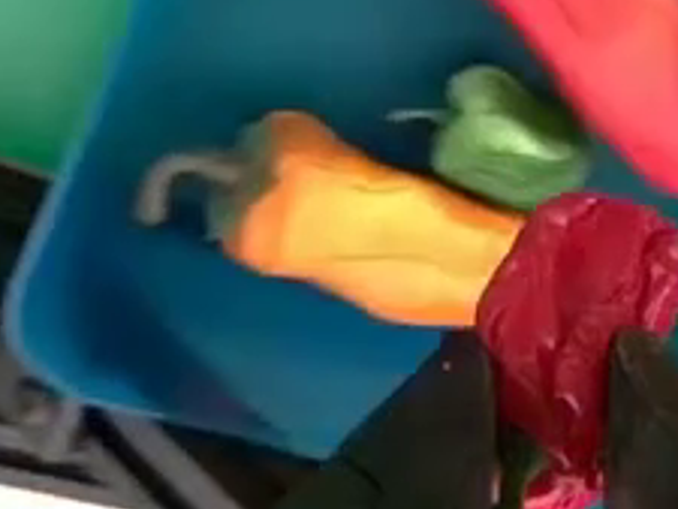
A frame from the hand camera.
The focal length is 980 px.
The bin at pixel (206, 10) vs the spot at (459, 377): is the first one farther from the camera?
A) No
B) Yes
B
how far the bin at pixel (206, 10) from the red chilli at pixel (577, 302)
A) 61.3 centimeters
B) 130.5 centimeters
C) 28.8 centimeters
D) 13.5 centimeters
D
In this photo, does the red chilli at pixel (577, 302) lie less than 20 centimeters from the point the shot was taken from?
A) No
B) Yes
B
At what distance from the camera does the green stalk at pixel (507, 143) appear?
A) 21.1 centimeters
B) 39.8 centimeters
A
